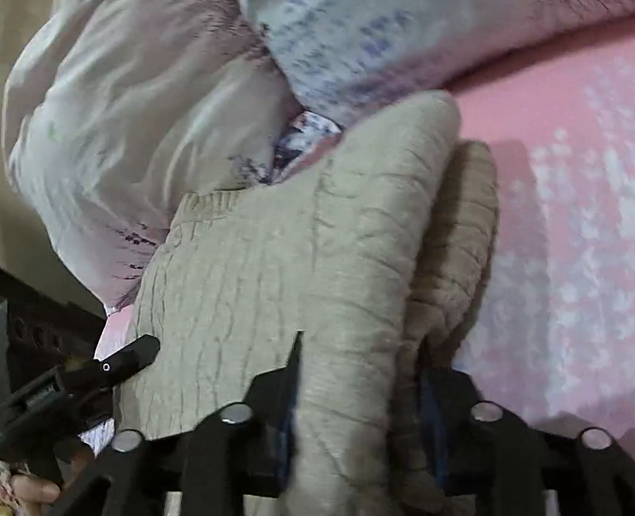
The point at [621, 212] is it farther from camera than the point at [184, 372]? Yes or no?
no
Depth to the point at [470, 292], please. (in millimeters) Use a full sentence.
The range from the camera to the point at [470, 292] is 125 mm.
What depth would a depth sensor at the camera report for the point at [97, 280]? (in millimeters) Use a full sentence.
From where the picture was taken, the point at [97, 280] is about 481 mm away.
what depth is the point at [503, 118] at
(in millimeters) Use a full sentence.
Measured from the camera, the point at [503, 118] is 157 mm away.
Guess how far the point at [518, 138] is from the lens. (in millimeters) Use a full sentence.
Along the camera's viewing axis, the point at [518, 138] is 146 mm out.
Depth to the point at [456, 312], please. (in millimeters) Use a full sentence.
Measured from the camera, the point at [456, 312] is 121 mm away.
What is the direct line distance between the point at [184, 372] and the point at [456, 312]? (in millimeters) Use a full sentence.
The distance of the point at [184, 372] from the point at [456, 312] is about 140 mm.
